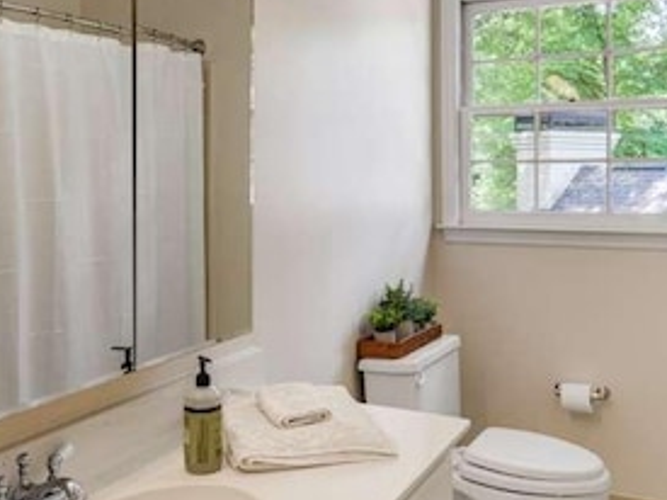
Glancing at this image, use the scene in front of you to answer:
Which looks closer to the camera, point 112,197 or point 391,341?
point 112,197

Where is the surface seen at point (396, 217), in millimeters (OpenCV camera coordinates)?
(229, -117, 2935)

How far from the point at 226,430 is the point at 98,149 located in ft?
1.95

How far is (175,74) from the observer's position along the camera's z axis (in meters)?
1.75

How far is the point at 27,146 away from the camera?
138 cm

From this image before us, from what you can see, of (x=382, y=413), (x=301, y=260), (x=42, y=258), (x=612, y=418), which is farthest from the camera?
(x=612, y=418)

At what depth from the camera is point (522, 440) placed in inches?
103

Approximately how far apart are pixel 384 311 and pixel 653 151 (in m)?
1.20

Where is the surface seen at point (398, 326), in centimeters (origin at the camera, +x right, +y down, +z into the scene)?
(22, 26, 269)

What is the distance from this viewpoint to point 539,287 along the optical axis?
10.4ft

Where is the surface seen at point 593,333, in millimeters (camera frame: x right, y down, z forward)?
(991, 321, 3079)

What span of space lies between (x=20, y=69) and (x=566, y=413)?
2.47 meters

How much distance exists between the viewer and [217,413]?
148 cm

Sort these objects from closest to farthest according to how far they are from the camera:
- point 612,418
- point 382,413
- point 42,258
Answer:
point 42,258 → point 382,413 → point 612,418

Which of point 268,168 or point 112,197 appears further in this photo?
point 268,168

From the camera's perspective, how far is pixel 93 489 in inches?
56.0

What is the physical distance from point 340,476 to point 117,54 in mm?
909

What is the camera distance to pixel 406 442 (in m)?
1.60

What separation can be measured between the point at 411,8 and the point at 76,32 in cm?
182

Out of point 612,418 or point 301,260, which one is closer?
point 301,260

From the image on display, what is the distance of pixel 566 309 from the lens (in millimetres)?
3114

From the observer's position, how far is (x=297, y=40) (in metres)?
2.24

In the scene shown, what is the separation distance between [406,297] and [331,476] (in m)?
1.44
